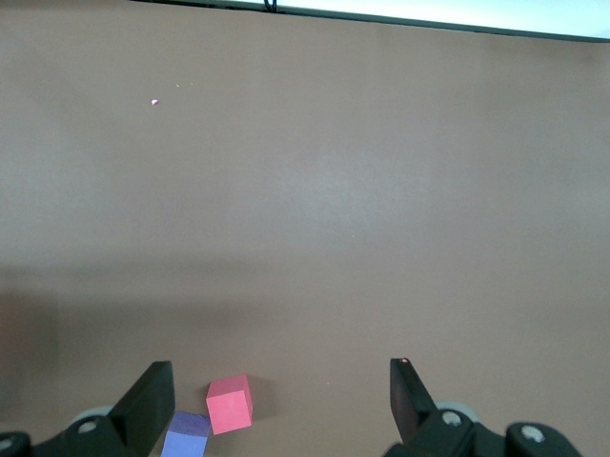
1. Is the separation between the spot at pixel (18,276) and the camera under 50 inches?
Yep.
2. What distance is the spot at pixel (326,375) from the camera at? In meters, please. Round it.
0.63 meters.
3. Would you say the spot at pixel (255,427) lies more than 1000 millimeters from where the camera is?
Nope.
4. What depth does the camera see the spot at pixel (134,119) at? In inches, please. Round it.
24 inches.
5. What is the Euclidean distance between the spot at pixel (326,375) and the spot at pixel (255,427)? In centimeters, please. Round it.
15 centimeters.
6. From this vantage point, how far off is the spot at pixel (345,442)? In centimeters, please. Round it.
64 centimeters.
